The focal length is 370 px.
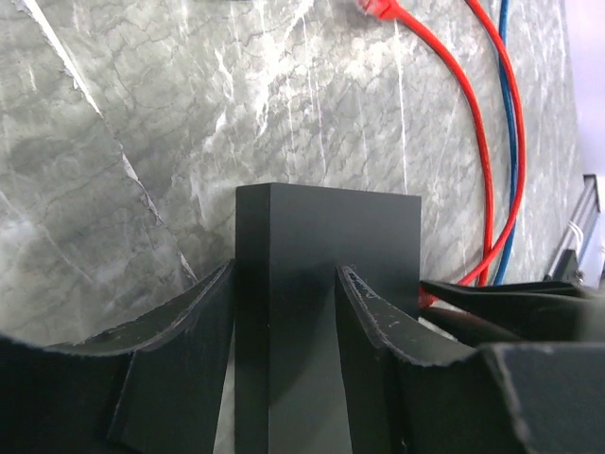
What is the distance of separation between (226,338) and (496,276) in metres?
0.30

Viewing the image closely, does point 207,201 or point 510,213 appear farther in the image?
point 510,213

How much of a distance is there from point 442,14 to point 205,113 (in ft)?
0.71

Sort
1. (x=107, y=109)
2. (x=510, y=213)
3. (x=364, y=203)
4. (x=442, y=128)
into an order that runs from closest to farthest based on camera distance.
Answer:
(x=107, y=109), (x=364, y=203), (x=442, y=128), (x=510, y=213)

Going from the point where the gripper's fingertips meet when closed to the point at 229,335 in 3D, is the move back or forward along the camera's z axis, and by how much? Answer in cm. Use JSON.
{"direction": "back", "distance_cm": 1.9}

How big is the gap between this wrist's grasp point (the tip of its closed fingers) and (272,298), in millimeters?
15

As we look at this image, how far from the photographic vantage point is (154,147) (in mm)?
132

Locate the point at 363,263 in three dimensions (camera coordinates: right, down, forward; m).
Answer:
(0.029, 0.016, 0.170)

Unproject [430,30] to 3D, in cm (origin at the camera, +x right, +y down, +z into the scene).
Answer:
(9.0, -13.8, 25.5)

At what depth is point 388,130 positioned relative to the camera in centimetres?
22.4

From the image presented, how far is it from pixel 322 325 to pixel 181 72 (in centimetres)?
11.4

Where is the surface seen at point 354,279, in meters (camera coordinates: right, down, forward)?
(0.018, 0.017, 0.126)

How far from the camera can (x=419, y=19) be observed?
24.5cm

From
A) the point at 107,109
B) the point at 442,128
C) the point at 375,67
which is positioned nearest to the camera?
the point at 107,109

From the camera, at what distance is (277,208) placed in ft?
0.45

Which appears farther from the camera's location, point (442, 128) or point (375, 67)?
point (442, 128)

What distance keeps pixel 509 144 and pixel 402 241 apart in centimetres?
24.4

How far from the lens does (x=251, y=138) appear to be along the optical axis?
0.16 meters

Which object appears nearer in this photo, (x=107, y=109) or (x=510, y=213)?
(x=107, y=109)

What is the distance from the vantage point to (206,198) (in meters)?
0.15

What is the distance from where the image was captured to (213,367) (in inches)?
4.29

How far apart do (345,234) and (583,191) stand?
594 millimetres

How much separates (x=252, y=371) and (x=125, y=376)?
9.6 cm

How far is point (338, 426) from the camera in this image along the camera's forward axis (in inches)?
6.48

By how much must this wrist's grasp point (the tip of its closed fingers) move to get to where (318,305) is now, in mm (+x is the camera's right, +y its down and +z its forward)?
(13, 14, 3)

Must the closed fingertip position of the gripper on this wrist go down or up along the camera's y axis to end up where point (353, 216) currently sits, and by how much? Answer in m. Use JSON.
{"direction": "up", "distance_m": 0.024}

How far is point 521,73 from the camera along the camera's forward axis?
0.37 m
